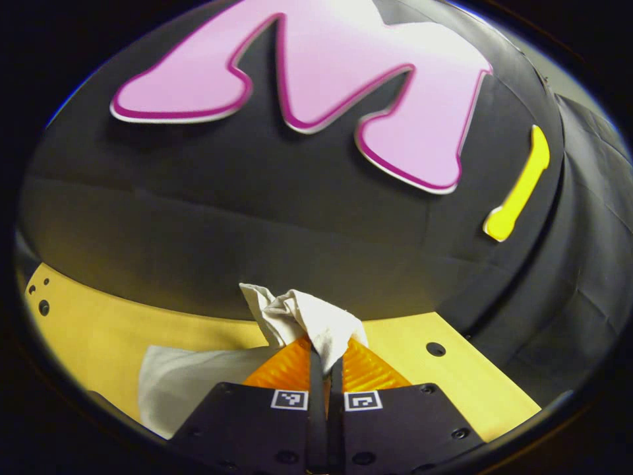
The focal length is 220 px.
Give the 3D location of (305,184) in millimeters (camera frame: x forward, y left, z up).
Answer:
(187, 10, 55)

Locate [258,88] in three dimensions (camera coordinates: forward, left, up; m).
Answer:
(0.122, 0.048, 0.133)

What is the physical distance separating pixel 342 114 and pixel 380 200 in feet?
0.37

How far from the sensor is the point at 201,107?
113 mm

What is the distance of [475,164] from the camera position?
0.21 meters

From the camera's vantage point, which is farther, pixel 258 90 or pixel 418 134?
pixel 418 134

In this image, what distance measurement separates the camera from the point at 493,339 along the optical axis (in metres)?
0.49

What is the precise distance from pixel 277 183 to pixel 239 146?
0.05 metres

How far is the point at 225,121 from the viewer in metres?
0.13

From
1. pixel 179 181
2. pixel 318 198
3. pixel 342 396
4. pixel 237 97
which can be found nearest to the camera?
pixel 342 396

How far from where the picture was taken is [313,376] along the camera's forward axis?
3.20 inches

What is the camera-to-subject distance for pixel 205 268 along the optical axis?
0.21 m

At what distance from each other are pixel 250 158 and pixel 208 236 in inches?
3.67

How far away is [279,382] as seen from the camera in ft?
0.24

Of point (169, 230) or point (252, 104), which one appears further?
point (169, 230)

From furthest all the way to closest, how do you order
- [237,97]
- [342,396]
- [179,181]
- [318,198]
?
[318,198]
[179,181]
[237,97]
[342,396]

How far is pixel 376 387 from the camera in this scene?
68mm

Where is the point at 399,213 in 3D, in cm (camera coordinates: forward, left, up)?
(24.0, -10.0, 3.4)

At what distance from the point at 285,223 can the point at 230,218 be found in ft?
0.18

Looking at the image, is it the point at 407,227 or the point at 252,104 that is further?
the point at 407,227

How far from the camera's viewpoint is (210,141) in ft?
0.45

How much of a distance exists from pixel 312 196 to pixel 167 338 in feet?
0.98

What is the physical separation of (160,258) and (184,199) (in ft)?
0.28
